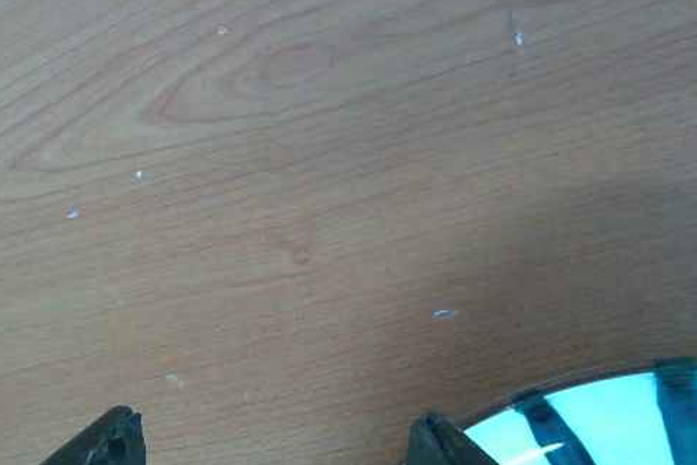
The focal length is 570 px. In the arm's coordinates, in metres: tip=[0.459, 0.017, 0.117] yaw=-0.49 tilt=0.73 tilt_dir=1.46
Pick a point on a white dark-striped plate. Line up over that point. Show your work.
White dark-striped plate: pixel (621, 454)
Where the gripper would land: (377, 386)
Error right in the image ≈ 0.062 m
Error up in the image ≈ -0.010 m
Image right, in the arm's axes = (cos(yaw), sin(yaw)) = (cos(-0.49), sin(-0.49)) = (0.882, -0.471)
Image up, in the arm's axes = (-sin(yaw), cos(yaw)) = (0.471, 0.882)
Move = error right · image right + error up · image up = 0.062 · (0.882, -0.471) + (-0.010) · (0.471, 0.882) = (0.050, -0.038) m
Goal = tip + move = (0.459, 0.017) + (0.050, -0.038) = (0.509, -0.021) m
Distance to move = √(0.050² + (-0.038)²) = 0.063 m
Lined up before moving (within 0.02 m)? 0.063 ≥ 0.02, so no
